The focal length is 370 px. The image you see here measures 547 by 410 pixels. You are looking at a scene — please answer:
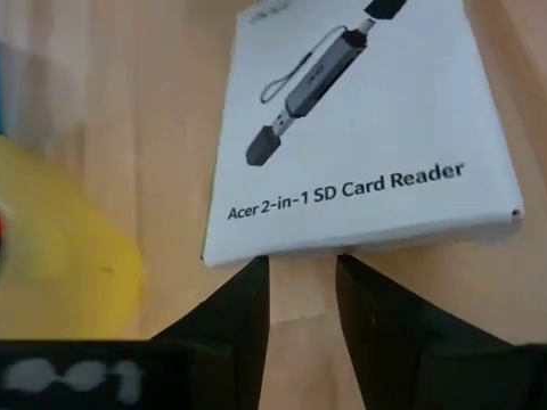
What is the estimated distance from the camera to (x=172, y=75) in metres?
0.21

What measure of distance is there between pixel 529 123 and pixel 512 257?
0.04m

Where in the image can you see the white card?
[362,125]

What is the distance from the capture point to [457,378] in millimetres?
49

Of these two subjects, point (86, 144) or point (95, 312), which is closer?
point (95, 312)

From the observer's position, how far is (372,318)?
3.05 inches

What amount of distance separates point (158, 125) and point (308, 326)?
136 millimetres

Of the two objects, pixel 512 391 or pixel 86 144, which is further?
pixel 86 144

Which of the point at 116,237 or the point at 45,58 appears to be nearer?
the point at 116,237

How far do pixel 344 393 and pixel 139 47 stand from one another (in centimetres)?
22.6

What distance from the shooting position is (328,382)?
4.89 inches

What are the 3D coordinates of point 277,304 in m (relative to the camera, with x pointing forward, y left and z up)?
(0.141, -0.001, -0.038)

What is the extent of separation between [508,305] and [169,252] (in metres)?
0.14

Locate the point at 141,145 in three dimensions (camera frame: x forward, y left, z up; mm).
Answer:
(207, 74, 34)

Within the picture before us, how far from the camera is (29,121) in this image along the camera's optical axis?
28.7cm

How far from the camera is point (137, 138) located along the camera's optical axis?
0.693 ft

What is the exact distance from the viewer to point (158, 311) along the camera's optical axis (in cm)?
17.0

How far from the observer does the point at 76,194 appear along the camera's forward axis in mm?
222
